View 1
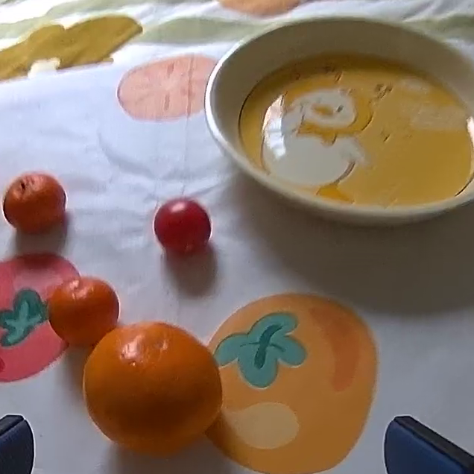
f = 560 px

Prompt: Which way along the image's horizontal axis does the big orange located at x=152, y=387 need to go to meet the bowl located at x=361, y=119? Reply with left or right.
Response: right

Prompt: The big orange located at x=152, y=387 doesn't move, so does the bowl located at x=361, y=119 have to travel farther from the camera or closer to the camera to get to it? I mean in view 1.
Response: closer

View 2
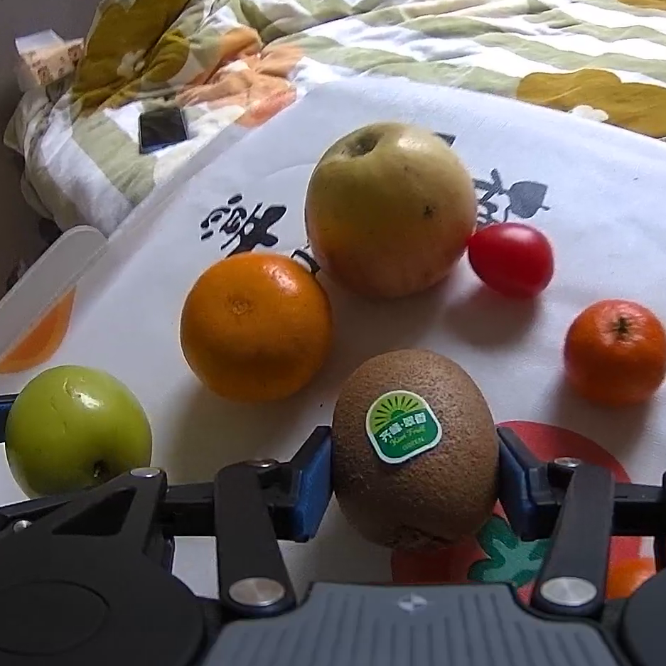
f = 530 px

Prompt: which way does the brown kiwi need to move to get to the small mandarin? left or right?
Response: right

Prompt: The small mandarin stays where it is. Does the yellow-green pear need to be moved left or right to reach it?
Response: right

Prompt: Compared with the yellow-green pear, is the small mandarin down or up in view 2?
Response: down

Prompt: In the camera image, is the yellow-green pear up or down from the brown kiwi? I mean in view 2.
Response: up

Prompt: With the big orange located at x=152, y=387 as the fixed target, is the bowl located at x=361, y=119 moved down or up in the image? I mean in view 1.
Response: down

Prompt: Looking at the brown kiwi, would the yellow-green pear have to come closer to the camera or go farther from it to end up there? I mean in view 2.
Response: closer

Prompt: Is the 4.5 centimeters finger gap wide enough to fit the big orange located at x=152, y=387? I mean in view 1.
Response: Nope

